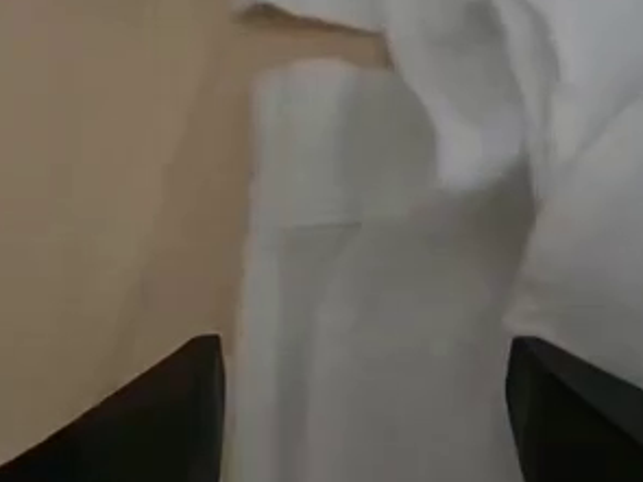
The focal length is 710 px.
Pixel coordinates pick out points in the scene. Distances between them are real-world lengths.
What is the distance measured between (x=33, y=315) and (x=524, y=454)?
0.091m

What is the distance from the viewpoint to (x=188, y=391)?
0.273 feet

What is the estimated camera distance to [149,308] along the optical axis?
13.3 centimetres

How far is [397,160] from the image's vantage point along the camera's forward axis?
137 millimetres

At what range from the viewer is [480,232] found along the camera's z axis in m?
0.130

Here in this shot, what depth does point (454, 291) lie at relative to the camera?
12.9 centimetres

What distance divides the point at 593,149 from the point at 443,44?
0.037 m

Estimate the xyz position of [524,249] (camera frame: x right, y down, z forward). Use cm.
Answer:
(3.6, 0.2, 12.8)

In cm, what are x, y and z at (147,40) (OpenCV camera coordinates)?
(-3.6, -4.1, 14.2)

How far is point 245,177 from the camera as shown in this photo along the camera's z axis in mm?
137

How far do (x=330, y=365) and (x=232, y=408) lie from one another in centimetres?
2.0

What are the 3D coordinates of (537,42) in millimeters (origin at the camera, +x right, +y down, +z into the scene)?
(39, -36, 129)

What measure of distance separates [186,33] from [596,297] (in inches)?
3.63

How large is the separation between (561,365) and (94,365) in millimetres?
83

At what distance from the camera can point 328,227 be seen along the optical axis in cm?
13.6

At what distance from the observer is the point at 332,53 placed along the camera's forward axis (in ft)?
0.469

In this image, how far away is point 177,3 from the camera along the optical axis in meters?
0.144
